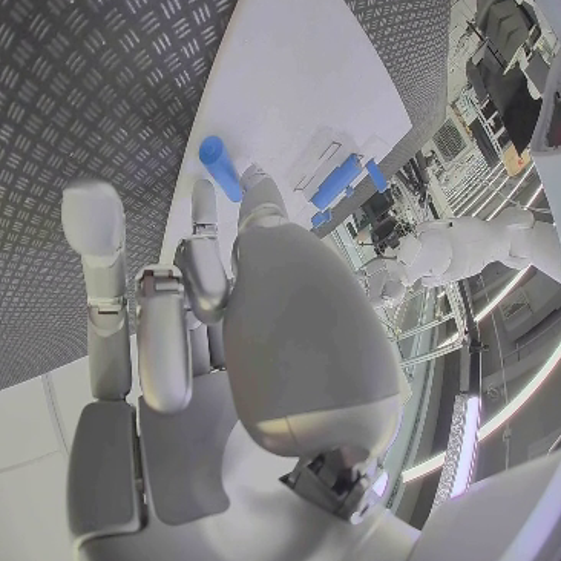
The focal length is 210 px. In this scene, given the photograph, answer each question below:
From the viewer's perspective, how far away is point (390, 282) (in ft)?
1.38

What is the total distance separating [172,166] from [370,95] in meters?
0.17

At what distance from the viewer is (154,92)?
0.186ft

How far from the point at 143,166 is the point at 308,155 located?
0.13 meters

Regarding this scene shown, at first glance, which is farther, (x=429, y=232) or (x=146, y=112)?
(x=429, y=232)

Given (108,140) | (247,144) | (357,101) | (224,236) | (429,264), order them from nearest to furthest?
(108,140)
(247,144)
(357,101)
(224,236)
(429,264)

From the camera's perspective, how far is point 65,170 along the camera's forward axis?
5.2 cm

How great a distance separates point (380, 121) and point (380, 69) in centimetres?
8.9

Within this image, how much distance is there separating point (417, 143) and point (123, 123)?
25.00 inches

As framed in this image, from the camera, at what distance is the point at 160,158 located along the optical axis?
0.09 meters

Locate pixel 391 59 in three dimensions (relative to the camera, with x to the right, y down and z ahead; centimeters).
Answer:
(10.0, -13.8, 11.7)

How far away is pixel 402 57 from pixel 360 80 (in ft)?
0.18

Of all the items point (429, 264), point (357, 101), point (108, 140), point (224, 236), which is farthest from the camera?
point (429, 264)

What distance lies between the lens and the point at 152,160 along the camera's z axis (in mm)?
84

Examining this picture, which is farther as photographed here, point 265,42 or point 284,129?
point 284,129

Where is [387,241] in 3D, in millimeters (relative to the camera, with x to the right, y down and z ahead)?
(991, -261, 1780)

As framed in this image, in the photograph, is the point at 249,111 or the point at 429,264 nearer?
the point at 249,111

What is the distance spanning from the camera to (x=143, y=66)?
4.6cm

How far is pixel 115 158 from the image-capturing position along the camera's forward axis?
0.222 ft

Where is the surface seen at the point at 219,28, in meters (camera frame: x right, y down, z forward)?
(-0.020, -0.076, 0.051)

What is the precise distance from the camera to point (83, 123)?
0.04m

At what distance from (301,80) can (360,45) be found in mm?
49

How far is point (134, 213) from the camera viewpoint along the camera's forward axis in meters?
0.10
